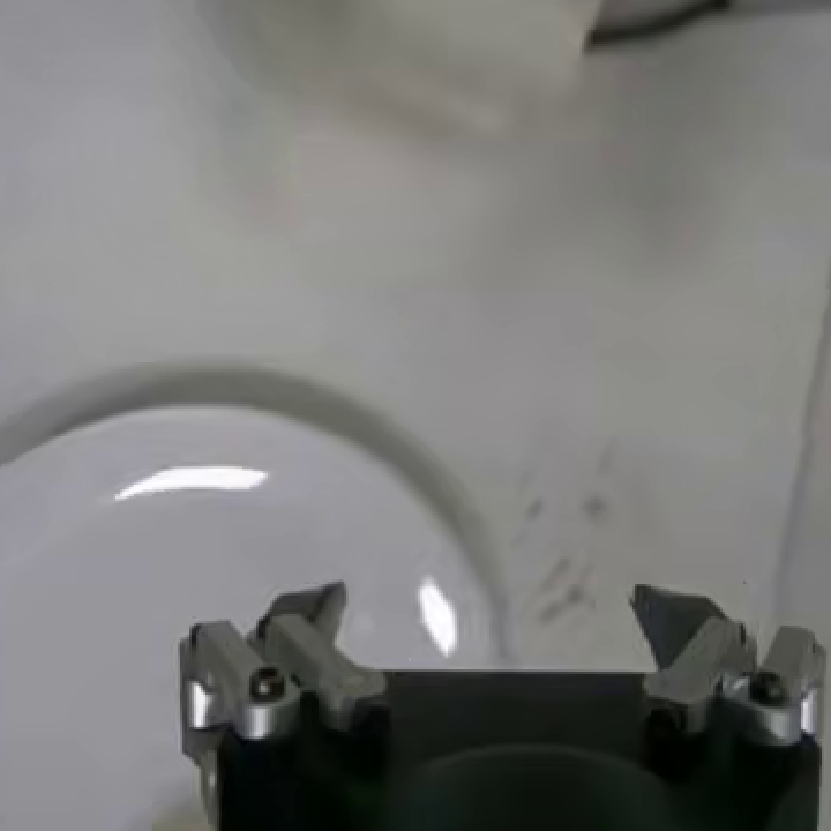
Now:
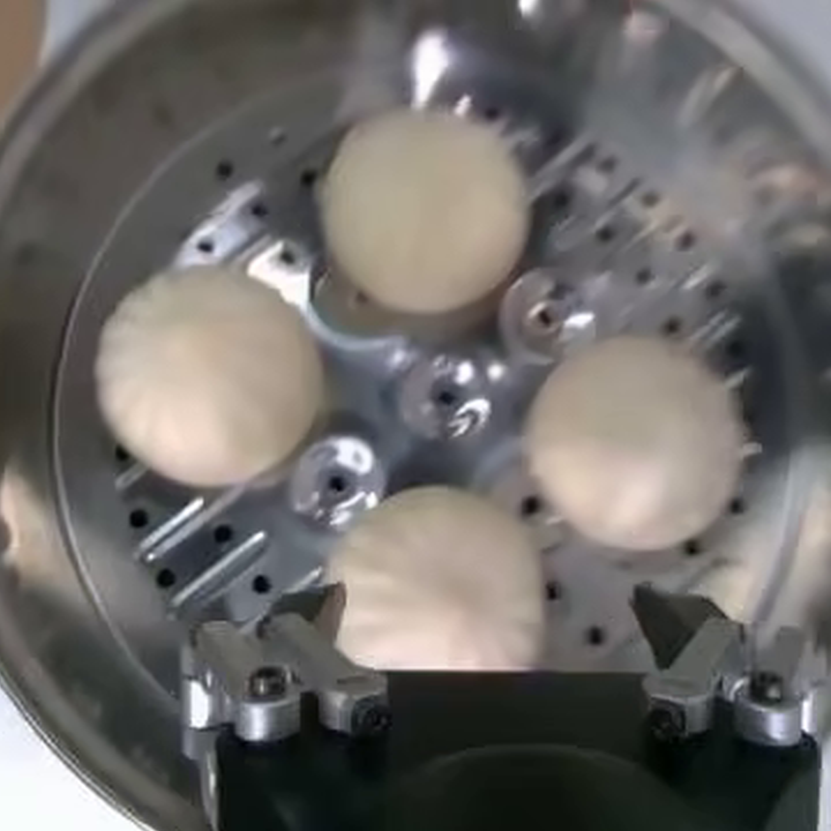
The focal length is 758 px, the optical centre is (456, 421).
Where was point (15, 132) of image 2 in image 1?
out of view
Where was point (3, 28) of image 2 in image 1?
out of view
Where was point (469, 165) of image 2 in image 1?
out of view
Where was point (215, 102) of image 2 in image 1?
out of view
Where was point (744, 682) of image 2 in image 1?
on the gripper
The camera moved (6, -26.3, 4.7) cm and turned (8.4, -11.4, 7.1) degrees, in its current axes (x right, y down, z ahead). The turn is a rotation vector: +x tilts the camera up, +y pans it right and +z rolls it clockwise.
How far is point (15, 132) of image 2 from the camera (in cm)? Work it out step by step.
In image 1: out of view, so can't triangulate
Depth by eye ≈ 22.1 cm
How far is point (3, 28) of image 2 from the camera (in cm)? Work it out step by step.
In image 1: out of view, so can't triangulate
Depth by eye ≈ 117.0 cm
